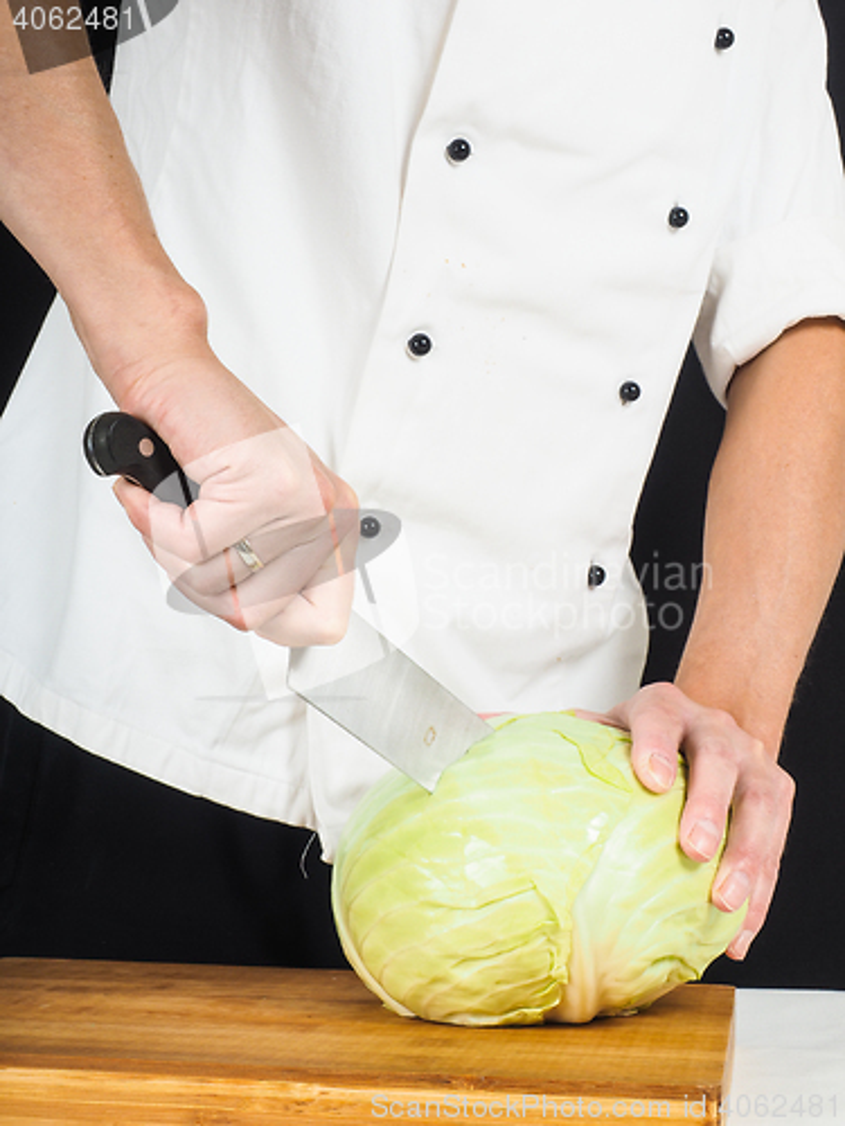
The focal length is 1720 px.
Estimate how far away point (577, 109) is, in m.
1.051
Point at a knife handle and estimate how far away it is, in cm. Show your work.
Location: (136, 458)
Edge pixels: (89, 424), (194, 498)
Size in the image = sqrt((194 - 89)^2 + (498 - 424)^2) = 128 px
Real size: about 6.1 cm
Depth = focal length * real size / size in the image = 1720 * 6.1 / 128 = 82.0 cm
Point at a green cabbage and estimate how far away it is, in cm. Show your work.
Location: (526, 883)
Edge pixels: (332, 892), (715, 870)
Size in the image = sqrt((715 - 332)^2 + (892 - 870)^2) = 384 px
Real size: about 20.1 cm
Depth = focal length * real size / size in the image = 1720 * 20.1 / 384 = 90.0 cm
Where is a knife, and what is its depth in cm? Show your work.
Location: (323, 672)
Edge pixels: (93, 419), (454, 762)
Size in the image = sqrt((454 - 93)^2 + (762 - 419)^2) = 498 px
Real size: about 26.0 cm
Depth = focal length * real size / size in the image = 1720 * 26.0 / 498 = 89.8 cm
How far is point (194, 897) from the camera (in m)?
1.142
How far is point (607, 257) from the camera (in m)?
1.071
